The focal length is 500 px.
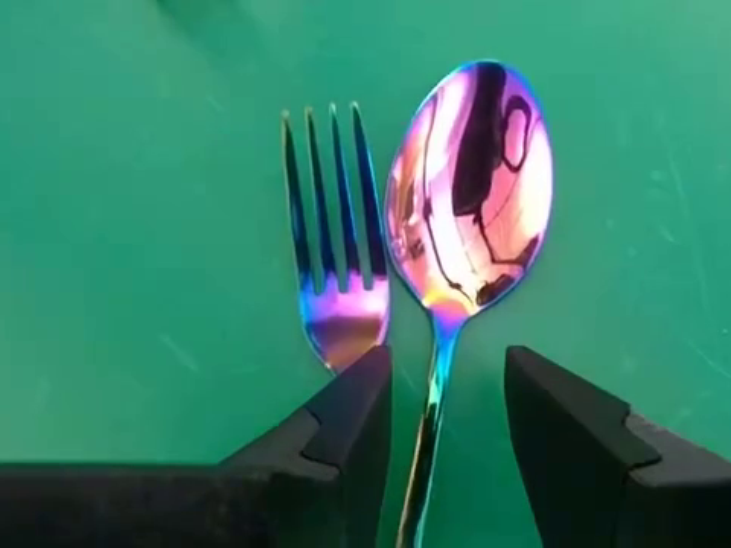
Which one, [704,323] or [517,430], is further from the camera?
[704,323]

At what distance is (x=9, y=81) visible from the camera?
0.156 m

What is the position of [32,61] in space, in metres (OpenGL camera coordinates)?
(-0.100, 0.064, -0.157)

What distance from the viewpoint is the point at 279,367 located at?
0.124 m

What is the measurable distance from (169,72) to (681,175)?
14.9cm

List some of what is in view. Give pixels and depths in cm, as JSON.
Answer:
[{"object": "iridescent pink-purple spoon", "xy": [469, 168], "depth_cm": 11.8}, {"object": "fork", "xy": [346, 311], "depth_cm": 12.3}]

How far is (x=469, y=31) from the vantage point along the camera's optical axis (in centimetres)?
14.5

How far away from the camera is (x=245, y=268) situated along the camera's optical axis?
0.131m

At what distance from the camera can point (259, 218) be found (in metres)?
0.135

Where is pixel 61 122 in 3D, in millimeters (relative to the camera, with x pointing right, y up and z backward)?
(-88, 44, -150)

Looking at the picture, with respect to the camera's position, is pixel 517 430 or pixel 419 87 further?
pixel 419 87

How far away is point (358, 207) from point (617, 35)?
94mm

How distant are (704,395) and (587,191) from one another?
0.058m

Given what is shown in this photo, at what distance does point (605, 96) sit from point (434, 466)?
0.111 m

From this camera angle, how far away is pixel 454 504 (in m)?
0.111

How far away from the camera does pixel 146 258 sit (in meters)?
0.135

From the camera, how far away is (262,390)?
122mm
